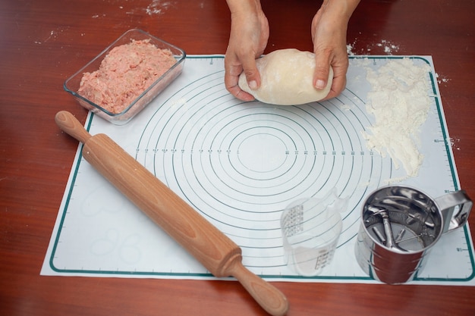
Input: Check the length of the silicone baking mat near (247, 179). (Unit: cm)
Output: 58.6 centimetres
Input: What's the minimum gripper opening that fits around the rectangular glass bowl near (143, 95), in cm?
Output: 11.6 centimetres
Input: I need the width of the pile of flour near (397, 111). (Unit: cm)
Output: 9.6 centimetres
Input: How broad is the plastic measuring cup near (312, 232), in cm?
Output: 8.2 centimetres
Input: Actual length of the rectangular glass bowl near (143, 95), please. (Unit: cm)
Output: 18.8 centimetres
